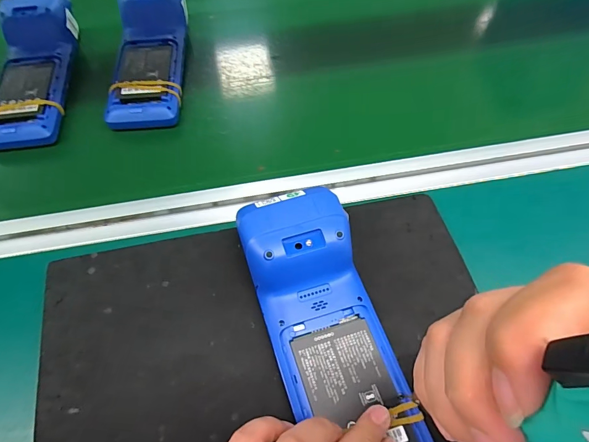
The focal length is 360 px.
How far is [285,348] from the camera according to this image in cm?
25.1

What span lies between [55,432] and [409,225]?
1.056ft

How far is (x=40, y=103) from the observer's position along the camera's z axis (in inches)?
15.43

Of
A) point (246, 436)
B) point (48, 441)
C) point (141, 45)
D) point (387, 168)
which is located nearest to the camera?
point (246, 436)

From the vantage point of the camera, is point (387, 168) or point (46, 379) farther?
point (387, 168)

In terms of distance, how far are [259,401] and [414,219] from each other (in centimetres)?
20.5

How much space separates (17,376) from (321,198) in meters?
0.276

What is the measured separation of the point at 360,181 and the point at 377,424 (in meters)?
0.234

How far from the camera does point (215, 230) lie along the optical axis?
1.049 ft

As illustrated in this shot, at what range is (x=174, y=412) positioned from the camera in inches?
9.50

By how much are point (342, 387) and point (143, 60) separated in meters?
0.422

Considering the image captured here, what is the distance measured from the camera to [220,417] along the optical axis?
24.0 cm

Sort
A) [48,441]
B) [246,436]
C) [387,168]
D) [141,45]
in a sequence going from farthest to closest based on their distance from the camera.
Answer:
[141,45], [387,168], [48,441], [246,436]

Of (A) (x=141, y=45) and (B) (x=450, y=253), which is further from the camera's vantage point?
(A) (x=141, y=45)

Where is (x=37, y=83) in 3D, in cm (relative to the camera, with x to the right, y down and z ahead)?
(-30.3, -16.1, 41.0)

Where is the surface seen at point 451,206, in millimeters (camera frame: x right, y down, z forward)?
(148, -12, 360)

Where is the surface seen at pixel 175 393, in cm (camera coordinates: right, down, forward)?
(-8.8, 12.7, 24.8)

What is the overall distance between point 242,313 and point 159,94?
0.272 meters

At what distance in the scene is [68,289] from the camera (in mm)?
279

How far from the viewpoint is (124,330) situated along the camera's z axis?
0.872ft

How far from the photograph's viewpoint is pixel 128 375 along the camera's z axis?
9.79 inches

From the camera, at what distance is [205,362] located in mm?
260

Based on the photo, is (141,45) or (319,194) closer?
(319,194)
